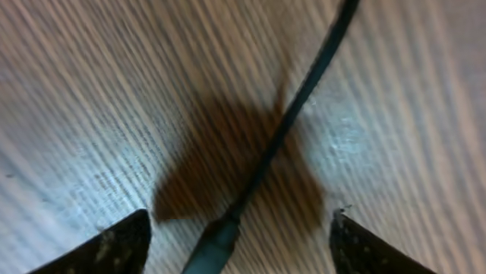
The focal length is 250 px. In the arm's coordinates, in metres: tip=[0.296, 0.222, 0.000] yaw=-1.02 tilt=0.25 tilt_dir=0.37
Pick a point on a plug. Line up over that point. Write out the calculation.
Plug: at (214, 245)
Going straight down, the gripper lands at: (240, 215)
Offset right in the picture ≈ -0.011 m
Offset up in the picture ≈ -0.010 m
Picture right, in the arm's axes = (cos(yaw), sin(yaw)) = (cos(-1.02), sin(-1.02)) = (0.523, -0.852)
Picture up, in the arm's axes = (-sin(yaw), cos(yaw)) = (0.852, 0.523)
Move = offset right × picture right + offset up × picture up = -0.011 × (0.523, -0.852) + (-0.010) × (0.852, 0.523) = (-0.014, 0.004) m
Goal = tip + move = (0.296, 0.222) + (-0.014, 0.004) = (0.282, 0.226) m
Distance to move = √((-0.014)² + 0.004²) = 0.015 m
Already lined up (within 0.02 m)? 0.015 < 0.02, so yes
